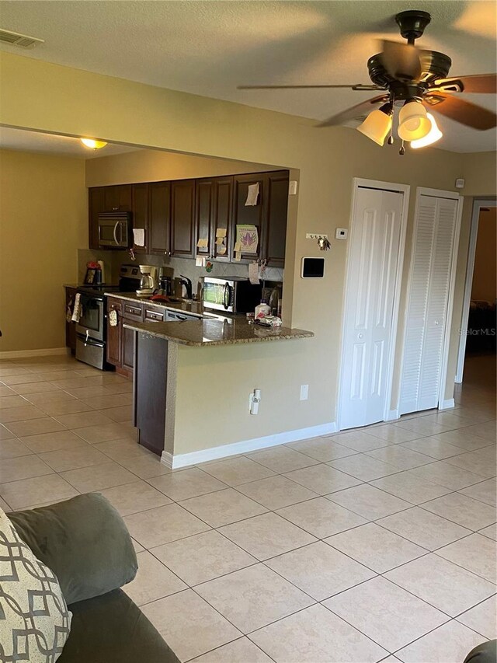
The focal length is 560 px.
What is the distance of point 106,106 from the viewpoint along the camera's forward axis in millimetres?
3246

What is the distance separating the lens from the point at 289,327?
4328 millimetres

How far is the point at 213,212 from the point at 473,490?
10.6ft

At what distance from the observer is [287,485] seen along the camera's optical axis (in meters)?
3.69

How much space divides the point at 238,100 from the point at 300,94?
1.52 feet

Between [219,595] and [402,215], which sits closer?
[219,595]

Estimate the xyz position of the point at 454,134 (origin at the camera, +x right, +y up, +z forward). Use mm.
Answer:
(1599, 1524, 4336)

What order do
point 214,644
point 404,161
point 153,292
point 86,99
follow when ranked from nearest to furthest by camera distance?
point 214,644 → point 86,99 → point 404,161 → point 153,292

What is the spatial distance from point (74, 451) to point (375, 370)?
2.62 meters

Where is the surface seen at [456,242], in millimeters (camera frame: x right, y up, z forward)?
(1984, 853, 5340)

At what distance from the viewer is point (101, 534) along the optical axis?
176cm

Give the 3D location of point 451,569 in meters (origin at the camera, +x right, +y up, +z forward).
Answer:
(1.02, -1.20, 2.82)

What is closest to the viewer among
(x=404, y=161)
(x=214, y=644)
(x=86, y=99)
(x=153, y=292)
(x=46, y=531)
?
(x=46, y=531)

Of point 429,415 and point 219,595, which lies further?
point 429,415

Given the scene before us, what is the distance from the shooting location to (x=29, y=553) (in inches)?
58.9

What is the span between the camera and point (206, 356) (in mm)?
3967

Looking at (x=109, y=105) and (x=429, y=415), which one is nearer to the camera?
(x=109, y=105)

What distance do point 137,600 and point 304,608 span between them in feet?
2.40

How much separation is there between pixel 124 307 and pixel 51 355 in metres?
1.69

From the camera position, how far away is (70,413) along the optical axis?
4.92 meters

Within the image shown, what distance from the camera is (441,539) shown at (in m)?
3.11

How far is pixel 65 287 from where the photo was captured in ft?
23.6

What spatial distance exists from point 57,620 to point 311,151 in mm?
3594
